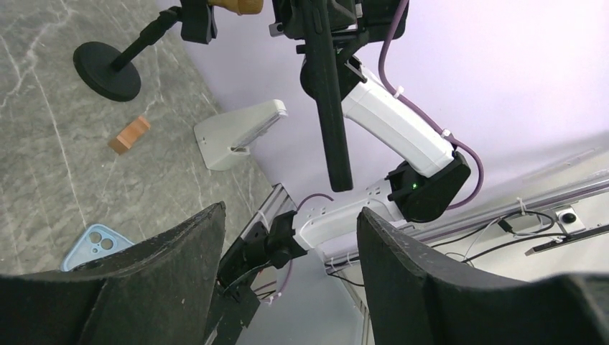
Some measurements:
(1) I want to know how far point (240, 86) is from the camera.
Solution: 0.813 m.
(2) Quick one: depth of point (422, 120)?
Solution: 0.425 m.
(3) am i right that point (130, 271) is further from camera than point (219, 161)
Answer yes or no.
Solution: No.
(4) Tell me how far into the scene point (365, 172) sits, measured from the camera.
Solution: 0.825 m.
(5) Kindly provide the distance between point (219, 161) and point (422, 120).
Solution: 0.424 m.
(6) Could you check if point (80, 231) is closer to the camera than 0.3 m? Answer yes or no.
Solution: No.
